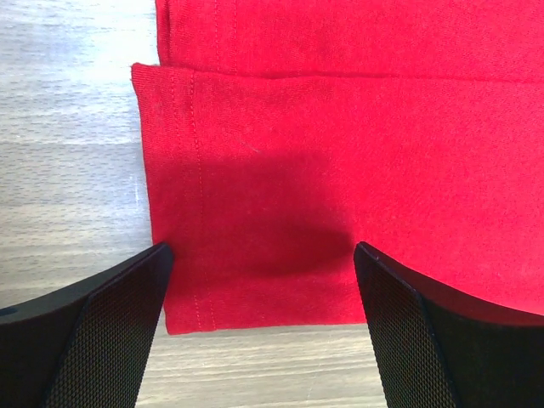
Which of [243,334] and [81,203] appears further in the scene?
[243,334]

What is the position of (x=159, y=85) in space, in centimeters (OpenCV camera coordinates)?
(-4.4, -4.7, 12.6)

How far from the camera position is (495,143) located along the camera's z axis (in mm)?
144

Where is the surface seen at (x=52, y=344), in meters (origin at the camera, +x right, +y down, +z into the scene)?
(-0.048, 0.029, 0.071)

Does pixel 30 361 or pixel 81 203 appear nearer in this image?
pixel 30 361

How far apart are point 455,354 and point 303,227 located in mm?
90

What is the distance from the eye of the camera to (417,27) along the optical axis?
0.125 m

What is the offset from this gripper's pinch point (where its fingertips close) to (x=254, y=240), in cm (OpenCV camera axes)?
(-0.3, -0.2, 0.2)

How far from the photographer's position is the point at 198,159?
5.41 inches

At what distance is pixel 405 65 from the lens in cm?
13.1

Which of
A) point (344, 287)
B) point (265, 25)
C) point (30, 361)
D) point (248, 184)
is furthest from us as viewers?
point (344, 287)

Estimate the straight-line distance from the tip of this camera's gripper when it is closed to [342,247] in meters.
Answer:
0.039

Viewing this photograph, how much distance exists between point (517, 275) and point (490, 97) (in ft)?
0.308

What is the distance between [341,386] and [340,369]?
0.57 inches

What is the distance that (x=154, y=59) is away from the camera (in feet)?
0.406

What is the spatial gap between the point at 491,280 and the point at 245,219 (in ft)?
0.426

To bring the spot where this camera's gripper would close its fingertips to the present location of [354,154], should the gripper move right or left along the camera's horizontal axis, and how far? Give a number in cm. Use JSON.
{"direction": "right", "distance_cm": 4.0}

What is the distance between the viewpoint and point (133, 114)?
0.429ft

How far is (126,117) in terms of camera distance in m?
0.131

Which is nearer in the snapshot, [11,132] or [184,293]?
[11,132]

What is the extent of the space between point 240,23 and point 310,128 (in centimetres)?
4.7

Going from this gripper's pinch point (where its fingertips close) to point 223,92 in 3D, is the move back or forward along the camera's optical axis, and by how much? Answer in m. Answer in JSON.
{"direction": "back", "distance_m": 0.021}

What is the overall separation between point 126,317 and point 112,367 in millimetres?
15

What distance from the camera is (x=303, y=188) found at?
145 mm

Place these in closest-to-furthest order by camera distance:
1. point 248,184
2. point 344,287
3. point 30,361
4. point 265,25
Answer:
point 30,361 → point 265,25 → point 248,184 → point 344,287

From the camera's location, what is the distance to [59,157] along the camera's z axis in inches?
5.32

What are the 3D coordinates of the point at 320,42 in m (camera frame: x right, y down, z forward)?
(0.017, -0.063, 0.125)
